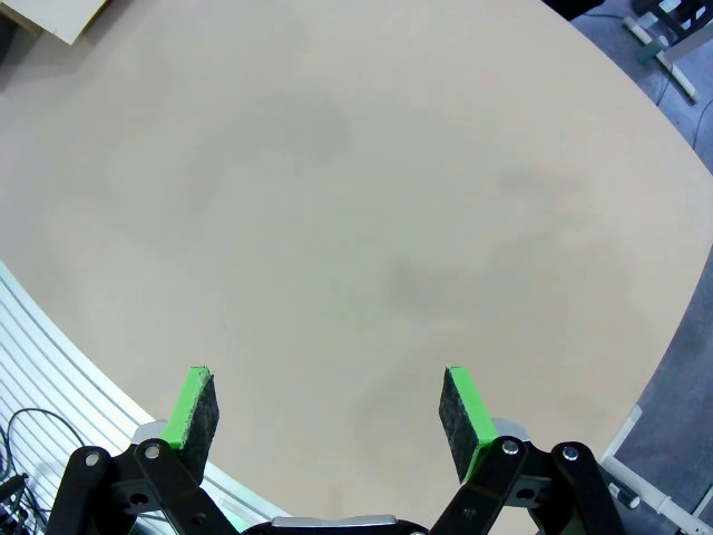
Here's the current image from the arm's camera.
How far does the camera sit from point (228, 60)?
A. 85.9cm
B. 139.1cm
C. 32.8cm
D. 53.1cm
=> C. 32.8cm
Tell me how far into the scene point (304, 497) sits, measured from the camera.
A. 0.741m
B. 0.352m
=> B. 0.352m
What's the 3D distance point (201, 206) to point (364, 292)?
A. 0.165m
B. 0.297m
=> A. 0.165m
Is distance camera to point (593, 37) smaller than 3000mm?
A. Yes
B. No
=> A. Yes
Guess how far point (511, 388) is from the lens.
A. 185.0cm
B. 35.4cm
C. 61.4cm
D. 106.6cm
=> B. 35.4cm
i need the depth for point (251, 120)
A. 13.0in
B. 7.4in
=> A. 13.0in
